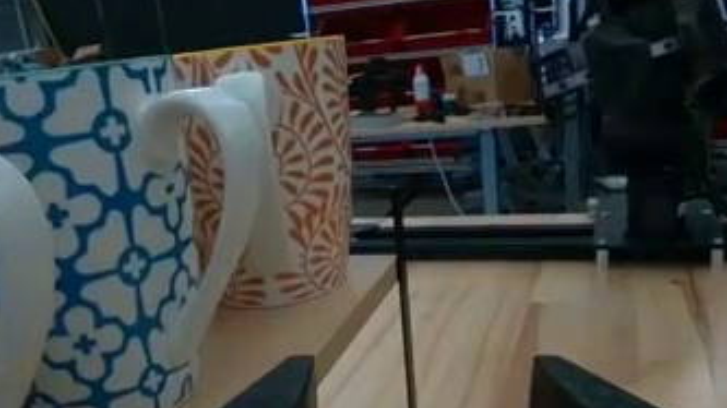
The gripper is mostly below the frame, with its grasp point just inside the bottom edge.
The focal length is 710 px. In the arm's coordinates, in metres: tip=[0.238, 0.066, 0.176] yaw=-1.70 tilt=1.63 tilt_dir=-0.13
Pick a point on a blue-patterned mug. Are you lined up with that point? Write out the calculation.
Blue-patterned mug: pixel (84, 245)
Spot straight below the gripper: below the image
Gap right in the image ≈ -0.089 m
Gap up in the image ≈ 0.086 m
Image right, in the arm's axes = (cos(yaw), sin(yaw)) = (cos(-1.70), sin(-1.70)) = (-0.129, -0.992)
Image up, in the arm's axes = (-sin(yaw), cos(yaw)) = (0.992, -0.129)
Move = gap right × image right + gap up × image up = -0.089 × (-0.129, -0.992) + 0.086 × (0.992, -0.129) = (0.097, 0.077) m
Goal = tip + move = (0.238, 0.066) + (0.097, 0.077) = (0.335, 0.143) m
Distance to move = √(0.097² + 0.077²) = 0.124 m
Lined up (within 0.02 m)? 0.124 ≥ 0.02, so no
